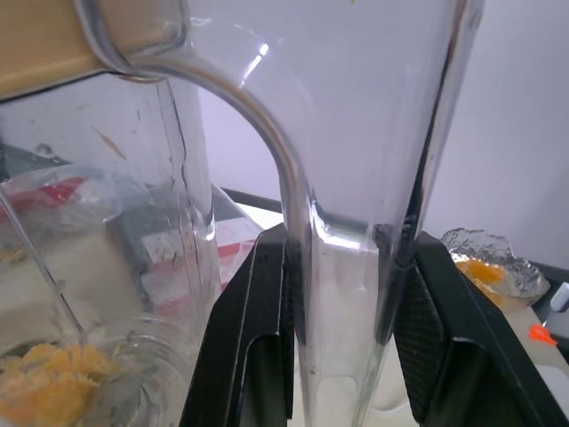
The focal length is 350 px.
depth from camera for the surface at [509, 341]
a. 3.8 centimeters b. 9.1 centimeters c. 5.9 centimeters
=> c
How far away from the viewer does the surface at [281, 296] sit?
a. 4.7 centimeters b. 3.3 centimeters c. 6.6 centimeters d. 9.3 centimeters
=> c
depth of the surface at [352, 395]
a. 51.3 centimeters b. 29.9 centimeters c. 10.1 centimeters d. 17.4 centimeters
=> c
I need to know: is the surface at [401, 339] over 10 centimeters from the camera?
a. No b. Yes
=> a
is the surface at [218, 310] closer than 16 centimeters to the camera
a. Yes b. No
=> a
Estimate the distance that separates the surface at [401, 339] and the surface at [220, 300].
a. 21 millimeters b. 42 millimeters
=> b
